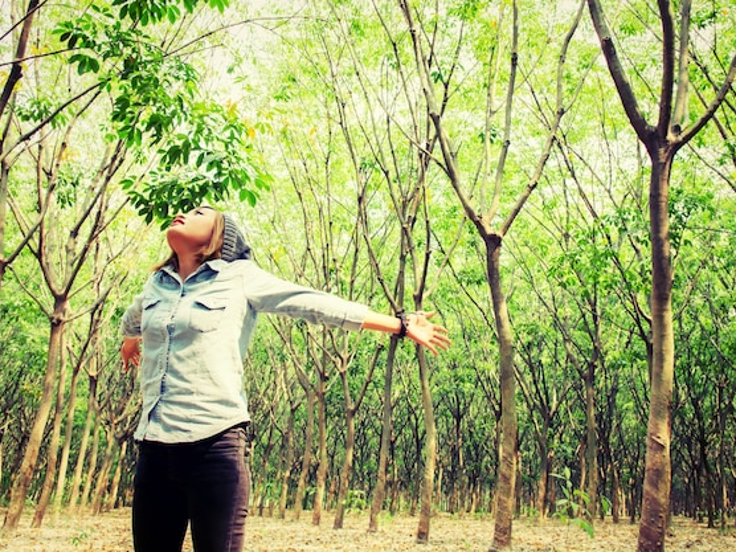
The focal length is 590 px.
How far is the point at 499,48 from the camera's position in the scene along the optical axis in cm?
862

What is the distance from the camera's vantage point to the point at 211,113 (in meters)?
4.58

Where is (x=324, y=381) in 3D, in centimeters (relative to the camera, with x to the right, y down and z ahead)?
(-108, 267, 1501)

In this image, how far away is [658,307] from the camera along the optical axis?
528cm

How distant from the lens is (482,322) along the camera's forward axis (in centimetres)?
2077

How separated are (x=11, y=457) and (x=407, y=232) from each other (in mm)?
33894

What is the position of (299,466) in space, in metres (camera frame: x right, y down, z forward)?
(-3.95, 11.05, 34.57)

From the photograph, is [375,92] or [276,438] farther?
[276,438]

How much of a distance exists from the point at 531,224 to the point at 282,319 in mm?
7611

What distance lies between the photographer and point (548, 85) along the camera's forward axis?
11922 millimetres

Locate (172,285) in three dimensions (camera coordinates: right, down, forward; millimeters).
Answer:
(-748, 36, 2299)

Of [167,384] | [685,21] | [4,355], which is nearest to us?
[167,384]

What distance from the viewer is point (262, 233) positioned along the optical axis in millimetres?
17119

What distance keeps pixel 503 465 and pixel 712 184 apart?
950cm

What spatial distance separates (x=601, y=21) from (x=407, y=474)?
1214 inches

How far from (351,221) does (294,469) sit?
23248mm

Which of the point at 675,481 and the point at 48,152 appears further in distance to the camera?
the point at 675,481

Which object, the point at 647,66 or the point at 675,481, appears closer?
the point at 647,66

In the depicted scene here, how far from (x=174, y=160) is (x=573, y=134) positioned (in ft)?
37.0

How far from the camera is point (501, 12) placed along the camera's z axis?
8.82 meters

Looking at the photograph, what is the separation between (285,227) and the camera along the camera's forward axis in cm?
1522

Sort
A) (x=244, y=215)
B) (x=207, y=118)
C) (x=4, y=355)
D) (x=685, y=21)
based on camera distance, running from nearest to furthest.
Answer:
(x=207, y=118), (x=685, y=21), (x=244, y=215), (x=4, y=355)

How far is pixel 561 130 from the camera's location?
41.0 ft
